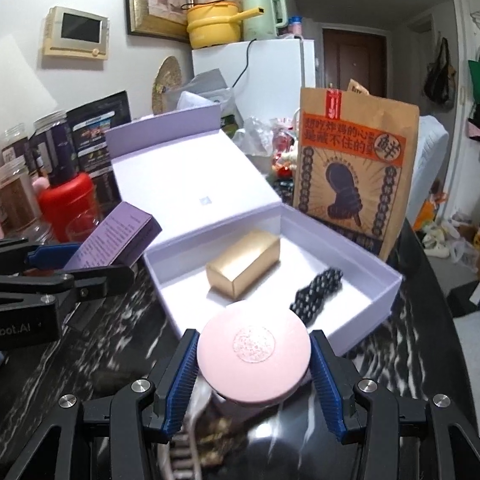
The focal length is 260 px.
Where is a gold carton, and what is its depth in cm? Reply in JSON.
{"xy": [244, 262], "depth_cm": 31.2}
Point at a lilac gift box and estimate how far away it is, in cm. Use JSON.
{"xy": [176, 167], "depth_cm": 39.2}
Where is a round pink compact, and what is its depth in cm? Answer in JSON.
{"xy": [254, 350], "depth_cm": 10.5}
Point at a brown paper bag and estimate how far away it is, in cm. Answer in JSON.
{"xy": [357, 140], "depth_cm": 27.1}
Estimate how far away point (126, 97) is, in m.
0.360
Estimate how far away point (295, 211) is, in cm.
37.4
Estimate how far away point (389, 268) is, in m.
0.263
